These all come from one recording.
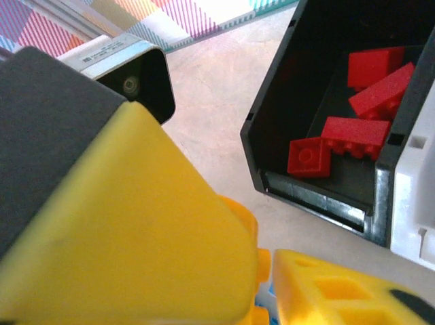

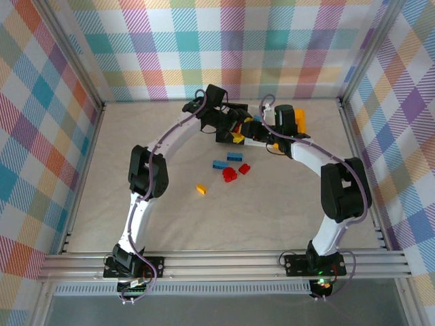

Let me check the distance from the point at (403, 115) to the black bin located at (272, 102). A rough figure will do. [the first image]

about 0.11 m

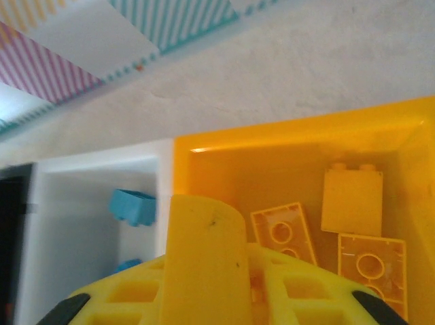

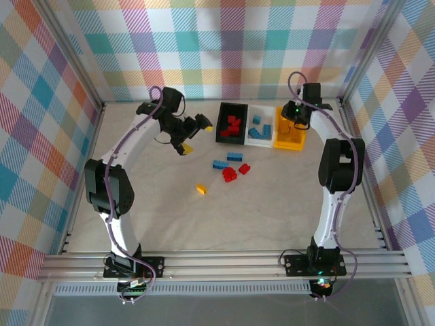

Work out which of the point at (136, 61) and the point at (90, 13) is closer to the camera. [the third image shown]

the point at (90, 13)

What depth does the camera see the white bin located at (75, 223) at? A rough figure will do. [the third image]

about 0.22 m

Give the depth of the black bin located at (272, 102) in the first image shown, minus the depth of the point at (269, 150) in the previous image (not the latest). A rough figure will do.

0.10 m

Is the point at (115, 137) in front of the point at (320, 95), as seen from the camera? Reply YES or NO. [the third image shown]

NO

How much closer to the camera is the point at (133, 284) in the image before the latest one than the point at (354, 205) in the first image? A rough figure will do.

0.11 m

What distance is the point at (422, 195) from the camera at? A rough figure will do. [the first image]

about 0.14 m

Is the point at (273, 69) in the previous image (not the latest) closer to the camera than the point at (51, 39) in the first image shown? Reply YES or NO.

YES

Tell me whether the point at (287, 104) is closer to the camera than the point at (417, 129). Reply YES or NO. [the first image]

NO

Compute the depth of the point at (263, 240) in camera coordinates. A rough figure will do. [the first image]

about 0.27 m

